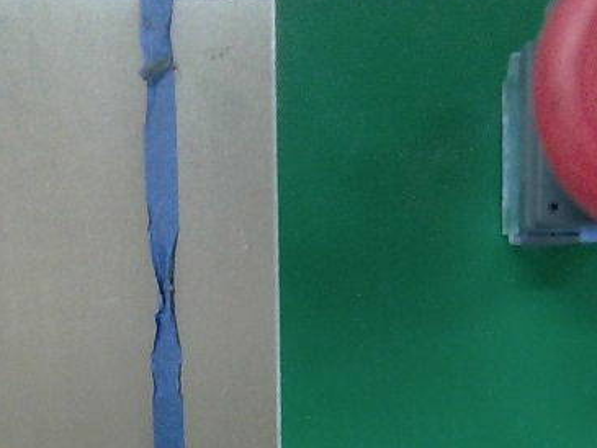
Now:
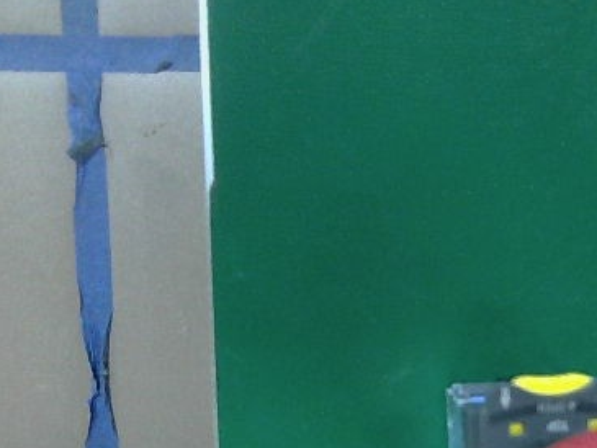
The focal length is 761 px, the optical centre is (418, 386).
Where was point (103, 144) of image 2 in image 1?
[173, 66]
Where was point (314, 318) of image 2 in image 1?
[376, 217]
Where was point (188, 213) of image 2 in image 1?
[252, 135]
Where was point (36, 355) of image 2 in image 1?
[107, 270]
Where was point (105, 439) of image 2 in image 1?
[170, 352]
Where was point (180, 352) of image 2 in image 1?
[242, 270]
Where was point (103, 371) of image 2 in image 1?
[169, 287]
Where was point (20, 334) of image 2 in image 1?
[92, 249]
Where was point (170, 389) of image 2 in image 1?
[232, 306]
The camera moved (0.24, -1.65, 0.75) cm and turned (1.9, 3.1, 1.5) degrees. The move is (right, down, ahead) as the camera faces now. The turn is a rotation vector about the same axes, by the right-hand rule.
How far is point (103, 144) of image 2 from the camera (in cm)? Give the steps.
Same point in image 1: (173, 66)
Lens distortion: small
With the camera's turn undone = (173, 66) rotated by (-1.9, -3.1, -1.5) degrees = (122, 97)
Disparity in y = 97 - 144 = -47 px
Pixels from centre = 97 - 386 = -289 px
Depth = (focal length * move down - pixels from centre * move ahead) / disparity = (761 * (-1.65) - (-289) * 0.75) / (-47) = (-1255.65 - (-216.75)) / (-47) = -1038.9 / (-47) = 22.1 cm
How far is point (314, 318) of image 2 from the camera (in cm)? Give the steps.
Same point in image 1: (376, 217)
Lens distortion: small
With the camera's turn undone = (376, 217) rotated by (-1.9, -3.1, -1.5) degrees = (331, 244)
Disparity in y = 244 - 318 = -74 px
Pixels from centre = 244 - 386 = -142 px
Depth = (focal length * move down - pixels from centre * move ahead) / disparity = (761 * (-1.65) - (-142) * 0.75) / (-74) = (-1255.65 - (-106.5)) / (-74) = -1149.15 / (-74) = 15.5 cm
